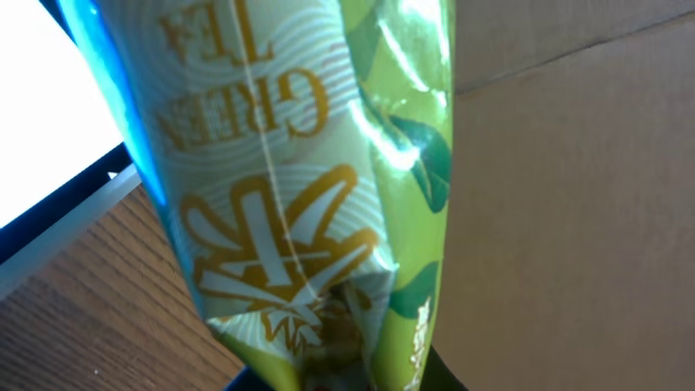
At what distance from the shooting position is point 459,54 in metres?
0.166

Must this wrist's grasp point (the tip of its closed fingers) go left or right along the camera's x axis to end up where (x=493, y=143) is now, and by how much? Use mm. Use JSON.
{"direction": "right", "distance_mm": 80}

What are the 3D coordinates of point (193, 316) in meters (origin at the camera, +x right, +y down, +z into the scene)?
(-0.094, 0.077, 0.219)

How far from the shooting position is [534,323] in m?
0.265

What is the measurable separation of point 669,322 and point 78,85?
35.9 cm

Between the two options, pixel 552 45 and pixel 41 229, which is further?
pixel 552 45

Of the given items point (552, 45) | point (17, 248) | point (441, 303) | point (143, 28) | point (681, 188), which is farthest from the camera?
point (441, 303)

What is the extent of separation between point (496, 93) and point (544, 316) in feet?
0.593

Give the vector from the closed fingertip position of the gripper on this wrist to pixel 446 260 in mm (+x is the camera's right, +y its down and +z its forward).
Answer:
(70, 10, 145)

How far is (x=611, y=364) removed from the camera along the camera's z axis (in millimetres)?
281

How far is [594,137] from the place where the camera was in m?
0.179

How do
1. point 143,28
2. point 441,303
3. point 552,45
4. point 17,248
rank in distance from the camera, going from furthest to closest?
point 441,303
point 552,45
point 17,248
point 143,28

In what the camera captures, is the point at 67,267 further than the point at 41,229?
Yes

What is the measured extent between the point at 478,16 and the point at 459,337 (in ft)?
0.779

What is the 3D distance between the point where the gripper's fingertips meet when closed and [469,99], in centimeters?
13.2

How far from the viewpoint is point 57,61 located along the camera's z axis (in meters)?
0.096

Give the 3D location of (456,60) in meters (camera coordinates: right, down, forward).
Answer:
(0.054, -0.064, 0.167)

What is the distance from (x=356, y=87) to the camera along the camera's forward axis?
0.053 metres

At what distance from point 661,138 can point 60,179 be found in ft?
0.826

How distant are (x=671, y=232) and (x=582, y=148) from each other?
85 mm

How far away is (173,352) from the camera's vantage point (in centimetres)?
19.9

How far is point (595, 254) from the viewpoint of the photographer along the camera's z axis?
22.1cm

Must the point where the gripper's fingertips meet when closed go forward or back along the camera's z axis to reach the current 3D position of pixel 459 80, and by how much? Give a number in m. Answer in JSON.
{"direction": "forward", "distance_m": 0.077}

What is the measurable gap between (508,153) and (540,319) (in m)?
0.148

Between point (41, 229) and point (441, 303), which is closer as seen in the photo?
point (41, 229)

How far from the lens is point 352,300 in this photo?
0.060 meters

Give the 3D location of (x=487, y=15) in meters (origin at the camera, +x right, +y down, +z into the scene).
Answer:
(0.063, -0.079, 0.155)
